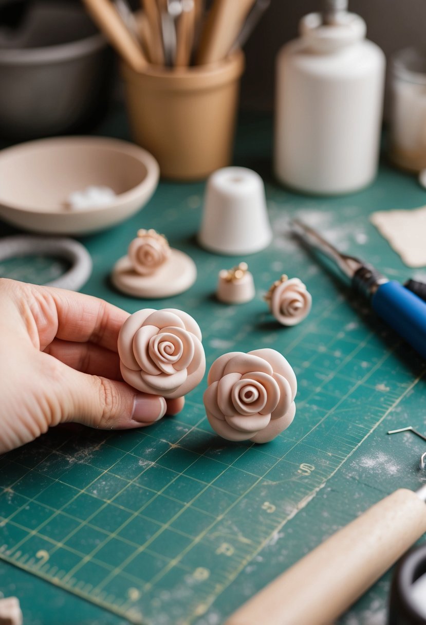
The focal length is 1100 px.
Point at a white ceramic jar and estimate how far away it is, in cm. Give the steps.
Position in the image: (329, 107)
Edge pixels: (323, 193), (343, 12)
Size in the image = sqrt((343 - 323)^2 + (193 - 12)^2) = 182 px
True size: about 11.0 cm
Depth = focal length * true size / size in the image = 1100 * 11.0 / 182 = 66.5 cm
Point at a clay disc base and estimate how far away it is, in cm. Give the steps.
Position in the image: (158, 280)
Edge pixels: (112, 282), (196, 272)
Size in the image = sqrt((196 - 112)^2 + (282 - 272)^2) = 85 px
True size: about 4.6 cm
Depth = focal length * true size / size in the image = 1100 * 4.6 / 85 = 59.5 cm
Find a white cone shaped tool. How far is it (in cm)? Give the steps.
Position in the image: (235, 213)
Edge pixels: (235, 167), (235, 255)
Size in the image = 255 - 167 = 88 px
True size: about 5.0 cm
Depth = focal length * true size / size in the image = 1100 * 5.0 / 88 = 62.5 cm
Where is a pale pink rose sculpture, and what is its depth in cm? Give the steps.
Position in the image: (251, 395)
Edge pixels: (219, 434), (282, 356)
Size in the image = sqrt((282 - 219)^2 + (434 - 356)^2) = 100 px
True size: about 4.3 cm
Depth = focal length * true size / size in the image = 1100 * 4.3 / 100 = 47.3 cm
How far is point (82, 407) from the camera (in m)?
0.473
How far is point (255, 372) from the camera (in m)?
0.470
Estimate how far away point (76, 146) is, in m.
0.681
